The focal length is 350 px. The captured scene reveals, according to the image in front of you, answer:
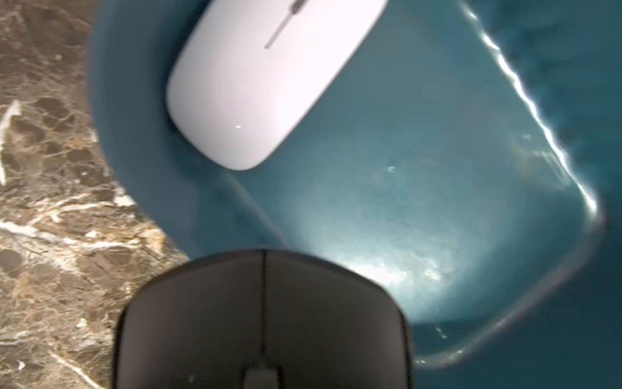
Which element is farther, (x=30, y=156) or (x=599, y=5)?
(x=30, y=156)

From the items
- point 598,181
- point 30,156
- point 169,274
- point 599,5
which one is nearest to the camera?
point 169,274

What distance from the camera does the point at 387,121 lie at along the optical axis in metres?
0.183

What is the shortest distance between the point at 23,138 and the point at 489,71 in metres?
0.231

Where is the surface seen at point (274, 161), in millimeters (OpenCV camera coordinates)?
(-20, -15, 180)

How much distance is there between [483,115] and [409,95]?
1.53 inches

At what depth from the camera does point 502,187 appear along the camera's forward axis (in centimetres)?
19.9

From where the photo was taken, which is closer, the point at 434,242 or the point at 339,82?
the point at 339,82

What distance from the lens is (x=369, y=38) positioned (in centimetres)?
17.5

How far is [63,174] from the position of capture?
0.549ft

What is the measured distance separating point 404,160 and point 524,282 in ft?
0.320

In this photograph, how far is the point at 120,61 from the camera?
0.369 feet

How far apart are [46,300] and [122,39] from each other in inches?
6.05

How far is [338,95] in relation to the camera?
0.178 metres

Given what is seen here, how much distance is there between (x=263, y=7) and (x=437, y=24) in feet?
0.274

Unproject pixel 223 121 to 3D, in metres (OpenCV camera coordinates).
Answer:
(-0.039, -0.029, 0.150)

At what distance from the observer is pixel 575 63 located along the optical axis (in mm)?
159

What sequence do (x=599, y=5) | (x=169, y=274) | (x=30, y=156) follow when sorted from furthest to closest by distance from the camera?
(x=30, y=156)
(x=599, y=5)
(x=169, y=274)

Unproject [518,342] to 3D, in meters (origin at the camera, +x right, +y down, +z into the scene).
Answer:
(0.111, 0.076, 0.209)

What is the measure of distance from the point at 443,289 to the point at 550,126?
0.304 feet

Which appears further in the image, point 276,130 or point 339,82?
point 339,82

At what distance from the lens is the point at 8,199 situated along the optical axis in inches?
6.51

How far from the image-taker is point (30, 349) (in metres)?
0.184
